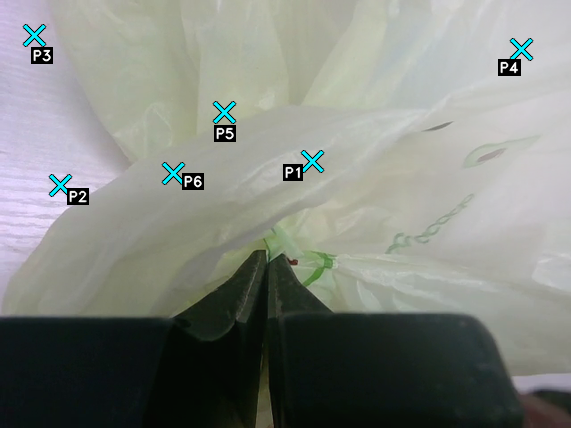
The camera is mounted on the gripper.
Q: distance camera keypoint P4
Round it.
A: Roughly 0.23 meters.
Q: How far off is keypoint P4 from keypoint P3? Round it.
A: Looks like 0.29 meters.
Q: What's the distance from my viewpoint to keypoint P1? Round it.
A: It's about 0.16 meters away.
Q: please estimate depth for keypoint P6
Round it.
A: That's 0.15 meters.
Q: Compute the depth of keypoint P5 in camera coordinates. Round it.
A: Keypoint P5 sits about 0.17 meters away.
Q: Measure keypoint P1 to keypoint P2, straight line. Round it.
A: 0.12 meters
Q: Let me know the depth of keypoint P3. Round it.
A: About 0.16 meters.
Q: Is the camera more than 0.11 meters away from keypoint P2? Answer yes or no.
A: yes
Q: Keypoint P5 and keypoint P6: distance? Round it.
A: Around 0.04 meters, point to point.
